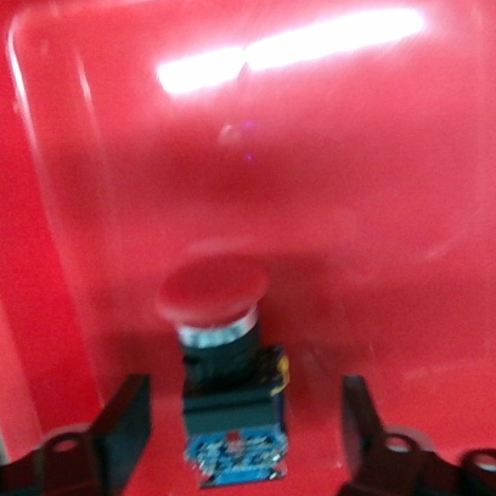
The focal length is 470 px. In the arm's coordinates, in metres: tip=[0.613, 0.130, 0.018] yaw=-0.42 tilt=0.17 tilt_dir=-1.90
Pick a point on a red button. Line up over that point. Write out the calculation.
Red button: at (225, 377)
Where the gripper would land: (245, 396)
Offset right in the image ≈ -0.005 m
Offset up in the image ≈ 0.012 m
Image right, in the arm's axes = (cos(yaw), sin(yaw)) = (cos(-0.42), sin(-0.42)) = (0.913, -0.408)
Image up, in the arm's axes = (-sin(yaw), cos(yaw)) = (0.408, 0.913)
Move = offset right × image right + offset up × image up = -0.005 × (0.913, -0.408) + 0.012 × (0.408, 0.913) = (0.000, 0.013) m
Goal = tip + move = (0.613, 0.130) + (0.000, 0.013) = (0.613, 0.143) m
Length of the move = √(0.000² + 0.013²) = 0.013 m
Lined up to begin with (within 0.02 m)? 0.013 < 0.02, so yes
